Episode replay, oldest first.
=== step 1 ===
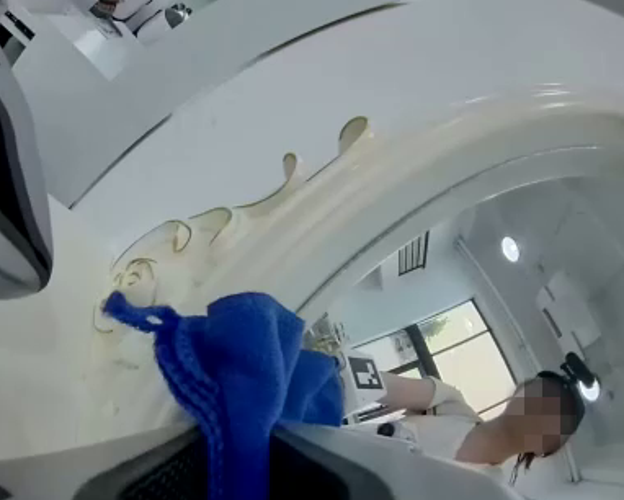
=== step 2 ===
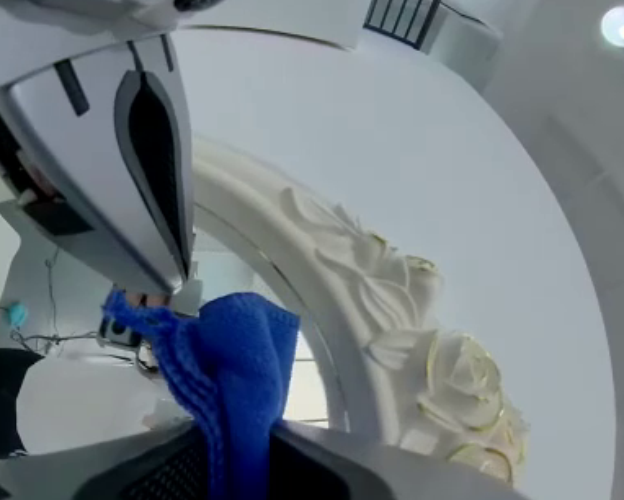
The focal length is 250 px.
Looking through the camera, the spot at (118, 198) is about 5.6 centimetres away.
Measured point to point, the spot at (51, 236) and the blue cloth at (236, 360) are 7.7 centimetres apart.
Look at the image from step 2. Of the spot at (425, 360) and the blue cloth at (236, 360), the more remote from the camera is the spot at (425, 360).
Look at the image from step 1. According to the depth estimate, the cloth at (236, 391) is 7.5 centimetres from the camera.
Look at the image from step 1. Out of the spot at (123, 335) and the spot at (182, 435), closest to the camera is the spot at (182, 435).
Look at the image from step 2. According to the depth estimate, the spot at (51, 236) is 4.8 centimetres from the camera.
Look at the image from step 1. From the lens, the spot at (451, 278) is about 598.7 centimetres away.
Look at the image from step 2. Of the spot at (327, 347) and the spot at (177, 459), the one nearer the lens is the spot at (177, 459).
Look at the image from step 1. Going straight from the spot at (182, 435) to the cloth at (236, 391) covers 2.7 centimetres.
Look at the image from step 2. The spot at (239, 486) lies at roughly 5.8 centimetres from the camera.
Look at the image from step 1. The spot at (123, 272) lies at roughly 18.3 centimetres from the camera.
